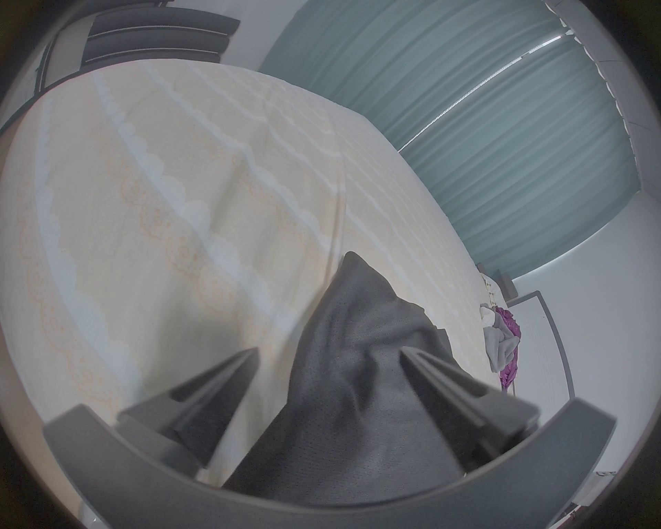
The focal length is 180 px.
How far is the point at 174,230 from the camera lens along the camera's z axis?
0.250 ft

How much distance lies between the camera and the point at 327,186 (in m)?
0.191

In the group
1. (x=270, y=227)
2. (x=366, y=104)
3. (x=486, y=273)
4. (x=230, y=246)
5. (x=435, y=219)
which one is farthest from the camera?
(x=486, y=273)

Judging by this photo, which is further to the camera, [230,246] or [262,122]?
[262,122]

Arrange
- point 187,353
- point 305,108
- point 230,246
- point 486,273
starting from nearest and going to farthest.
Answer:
point 187,353, point 230,246, point 305,108, point 486,273

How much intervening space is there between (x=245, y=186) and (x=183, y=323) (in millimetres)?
101

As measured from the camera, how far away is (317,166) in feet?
0.653

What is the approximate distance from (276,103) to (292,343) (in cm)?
34.9

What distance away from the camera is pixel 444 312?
280 millimetres

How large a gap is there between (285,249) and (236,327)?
0.193 ft

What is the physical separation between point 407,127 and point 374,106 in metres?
0.317

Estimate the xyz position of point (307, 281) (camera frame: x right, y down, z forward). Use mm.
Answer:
(-15, 11, 120)

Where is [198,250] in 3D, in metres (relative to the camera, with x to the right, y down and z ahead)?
(-0.070, -0.008, 0.082)

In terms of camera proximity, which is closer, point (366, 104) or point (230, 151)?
point (230, 151)

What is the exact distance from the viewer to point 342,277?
0.438ft

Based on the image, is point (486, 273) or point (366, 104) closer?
point (366, 104)

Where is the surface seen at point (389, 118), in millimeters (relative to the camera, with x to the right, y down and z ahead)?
(472, -1152, 1128)

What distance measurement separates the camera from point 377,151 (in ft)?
1.737

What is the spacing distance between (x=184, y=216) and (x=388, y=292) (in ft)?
0.527

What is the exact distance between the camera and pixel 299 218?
0.138m

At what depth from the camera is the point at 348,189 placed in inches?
8.95

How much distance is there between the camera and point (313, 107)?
0.346m

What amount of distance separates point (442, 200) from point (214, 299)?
5.598 feet
